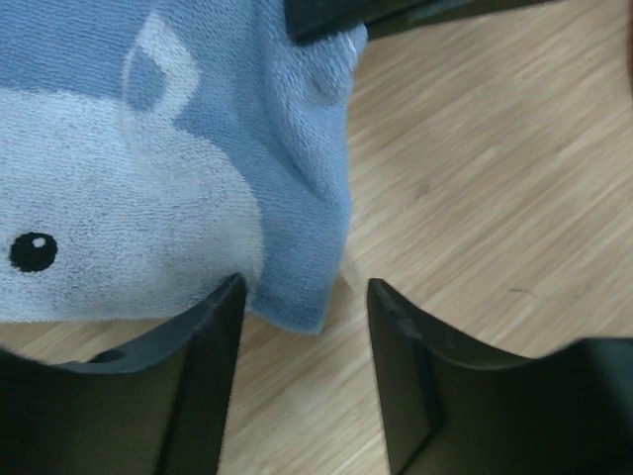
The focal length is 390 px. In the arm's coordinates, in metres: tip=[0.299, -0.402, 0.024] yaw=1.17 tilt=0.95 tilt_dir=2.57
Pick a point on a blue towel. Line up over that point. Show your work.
Blue towel: pixel (174, 150)
Spot straight below the gripper: (308, 287)
Offset right in the image ≈ -0.049 m
Offset up in the image ≈ 0.047 m
Image right, in the arm's axes = (cos(yaw), sin(yaw)) = (cos(1.17), sin(1.17)) = (0.390, 0.921)
Image up, in the arm's axes = (-sin(yaw), cos(yaw)) = (-0.921, 0.390)
Move = offset right × image right + offset up × image up = -0.049 × (0.390, 0.921) + 0.047 × (-0.921, 0.390) = (-0.062, -0.027) m
New position = tip + move = (0.299, -0.402) + (-0.062, -0.027) = (0.237, -0.429) m
Length of the move = √((-0.062)² + (-0.027)²) = 0.068 m
Lined up to begin with (within 0.02 m)? 0.068 ≥ 0.02, so no
